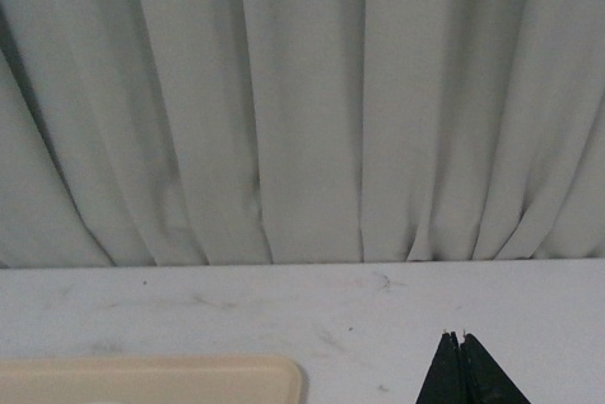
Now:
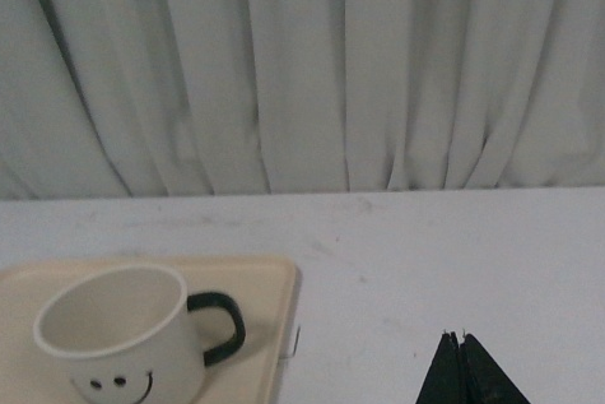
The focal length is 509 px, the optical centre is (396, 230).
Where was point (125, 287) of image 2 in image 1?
out of view
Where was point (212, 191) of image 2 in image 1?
[206, 261]
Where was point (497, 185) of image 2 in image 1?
[533, 256]
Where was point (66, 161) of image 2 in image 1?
[38, 229]
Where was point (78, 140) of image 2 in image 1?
[50, 207]
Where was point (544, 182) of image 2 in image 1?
[588, 253]
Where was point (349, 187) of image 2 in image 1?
[364, 258]
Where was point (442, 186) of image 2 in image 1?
[471, 257]
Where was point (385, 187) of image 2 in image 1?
[405, 258]
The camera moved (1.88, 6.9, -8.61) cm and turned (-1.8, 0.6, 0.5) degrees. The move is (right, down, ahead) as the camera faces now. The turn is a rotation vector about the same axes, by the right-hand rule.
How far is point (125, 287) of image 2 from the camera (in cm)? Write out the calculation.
In image 1: out of view, so can't triangulate
Depth: about 38.2 cm
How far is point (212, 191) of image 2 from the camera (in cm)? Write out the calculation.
In image 1: (206, 261)
Lens distortion: small
With the camera's turn undone = (206, 261) rotated by (1.8, -0.6, -0.5) degrees = (200, 247)
Parallax in y = 247 - 191 = 56 px
Pixels from centre = 247 - 230 = 17 px
Depth = (focal length * move down - pixels from centre * move ahead) / parallax = (509 * 6.9 - 17 * (-8.61)) / 56 = (3512.1 - (-146.37)) / 56 = 3658.47 / 56 = 65.3 cm
